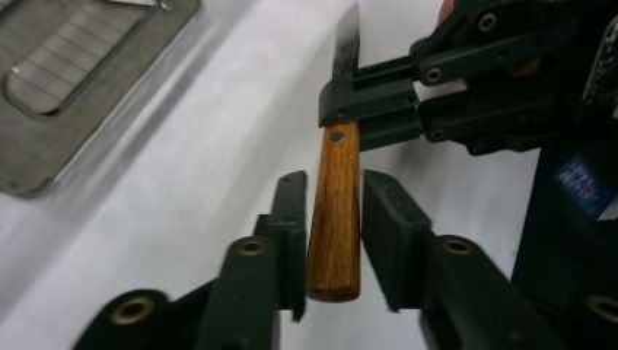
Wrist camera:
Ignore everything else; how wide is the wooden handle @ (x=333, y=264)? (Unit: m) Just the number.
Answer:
0.013
